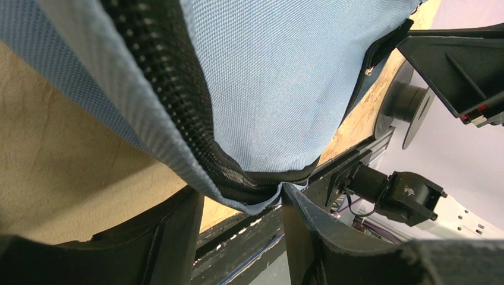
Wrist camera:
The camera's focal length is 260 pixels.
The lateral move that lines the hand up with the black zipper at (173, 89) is 1.3 cm left.
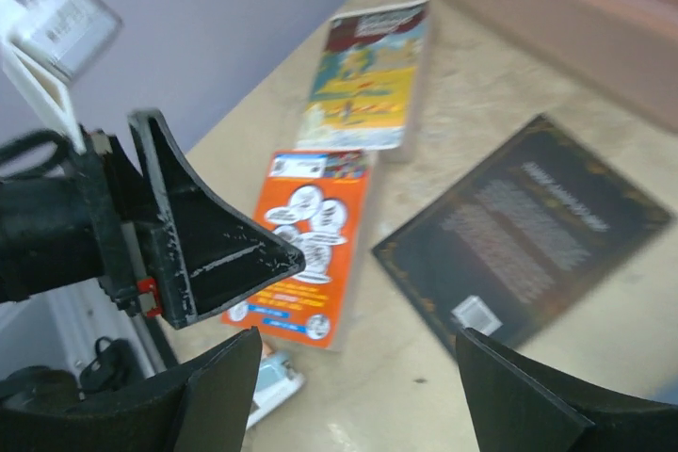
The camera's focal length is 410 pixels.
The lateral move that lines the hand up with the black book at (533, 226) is 15.0 cm right.
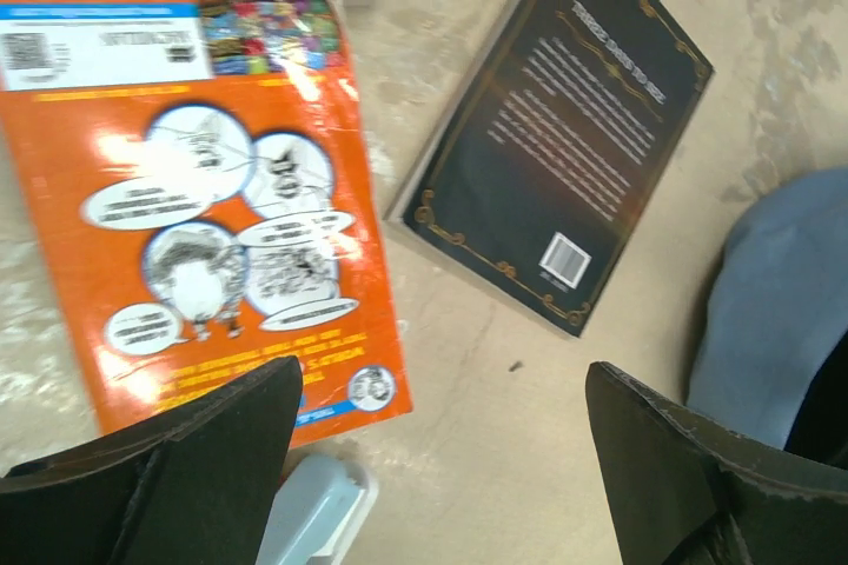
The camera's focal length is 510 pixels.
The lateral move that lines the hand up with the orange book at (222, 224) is 9.6 cm left.
